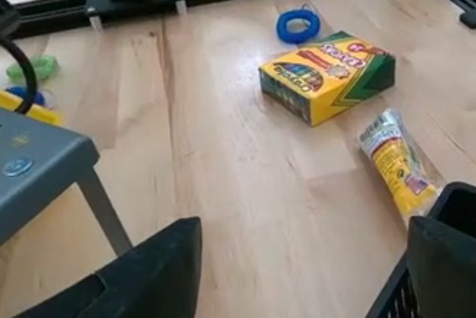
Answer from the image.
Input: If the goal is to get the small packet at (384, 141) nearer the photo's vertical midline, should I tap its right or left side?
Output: right
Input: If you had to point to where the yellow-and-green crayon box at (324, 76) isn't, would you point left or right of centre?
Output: left
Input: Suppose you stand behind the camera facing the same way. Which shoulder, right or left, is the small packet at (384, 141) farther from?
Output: left
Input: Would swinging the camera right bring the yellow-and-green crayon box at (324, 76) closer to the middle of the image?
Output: yes
